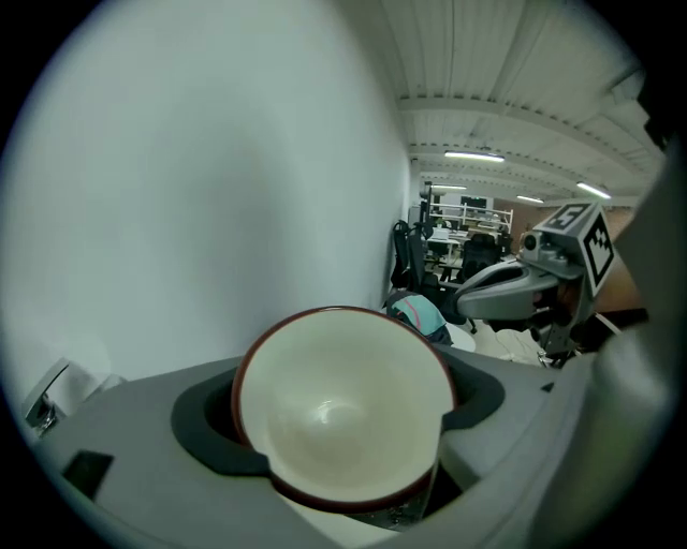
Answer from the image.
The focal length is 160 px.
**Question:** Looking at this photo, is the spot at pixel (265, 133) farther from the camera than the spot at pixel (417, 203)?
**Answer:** No

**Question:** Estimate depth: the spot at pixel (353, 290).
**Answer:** 0.91 meters, roughly.

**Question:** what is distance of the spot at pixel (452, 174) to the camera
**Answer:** Looks like 3.98 meters.

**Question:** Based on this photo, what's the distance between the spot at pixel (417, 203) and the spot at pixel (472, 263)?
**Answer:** About 3.36 meters.

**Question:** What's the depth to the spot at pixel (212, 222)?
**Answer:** About 0.22 meters.

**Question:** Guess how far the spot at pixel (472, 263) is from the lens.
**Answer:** Depth: 1.77 meters.

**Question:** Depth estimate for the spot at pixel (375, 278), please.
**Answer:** It's 1.35 meters away.

